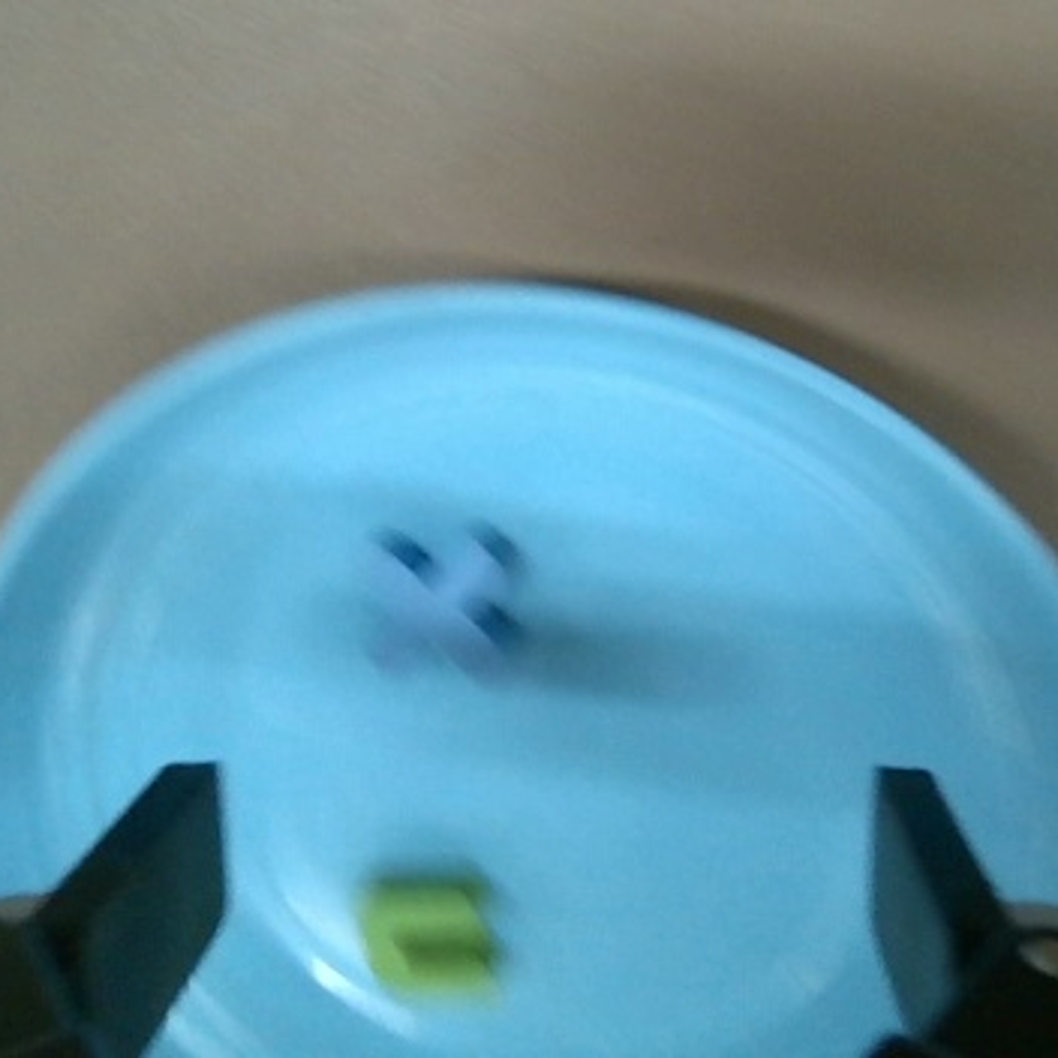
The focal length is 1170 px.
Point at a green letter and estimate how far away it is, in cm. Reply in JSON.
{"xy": [431, 933], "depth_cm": 21.1}
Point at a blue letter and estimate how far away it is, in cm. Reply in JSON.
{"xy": [449, 593], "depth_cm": 19.8}
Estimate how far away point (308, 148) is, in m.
0.186
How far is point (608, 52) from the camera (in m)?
0.177
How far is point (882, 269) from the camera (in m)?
0.181
